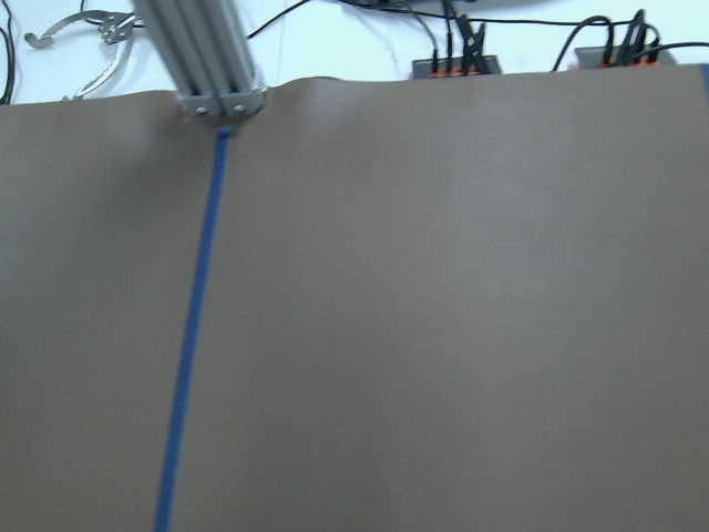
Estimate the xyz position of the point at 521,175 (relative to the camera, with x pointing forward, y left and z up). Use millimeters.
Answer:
(401, -131, 69)

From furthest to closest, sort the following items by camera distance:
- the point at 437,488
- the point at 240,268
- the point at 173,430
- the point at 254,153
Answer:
1. the point at 254,153
2. the point at 240,268
3. the point at 173,430
4. the point at 437,488

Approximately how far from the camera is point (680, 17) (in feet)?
1.940

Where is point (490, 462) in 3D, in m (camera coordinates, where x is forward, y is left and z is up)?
(0.324, -0.086, -0.126)

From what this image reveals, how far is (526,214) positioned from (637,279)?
0.090m

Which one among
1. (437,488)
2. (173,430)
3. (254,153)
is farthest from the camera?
(254,153)

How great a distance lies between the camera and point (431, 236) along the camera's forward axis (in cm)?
38.6

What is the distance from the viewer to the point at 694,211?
1.256ft

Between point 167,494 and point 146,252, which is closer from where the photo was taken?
point 167,494

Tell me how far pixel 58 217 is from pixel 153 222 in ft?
0.270

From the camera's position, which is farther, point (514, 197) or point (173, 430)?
point (514, 197)

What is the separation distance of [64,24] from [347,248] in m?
0.553

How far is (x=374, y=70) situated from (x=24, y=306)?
0.440 metres

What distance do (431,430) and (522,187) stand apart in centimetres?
19.7

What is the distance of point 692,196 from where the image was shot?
15.25 inches

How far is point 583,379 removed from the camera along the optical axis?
33.9cm

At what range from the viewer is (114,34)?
0.644 metres

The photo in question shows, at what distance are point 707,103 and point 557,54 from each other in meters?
0.212

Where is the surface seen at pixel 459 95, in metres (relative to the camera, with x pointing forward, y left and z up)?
(0.436, -0.089, 0.144)

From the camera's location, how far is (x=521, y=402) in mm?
336

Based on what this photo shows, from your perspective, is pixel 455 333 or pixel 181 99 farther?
pixel 181 99

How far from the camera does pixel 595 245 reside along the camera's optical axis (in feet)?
1.230

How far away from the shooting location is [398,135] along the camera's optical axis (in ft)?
1.387
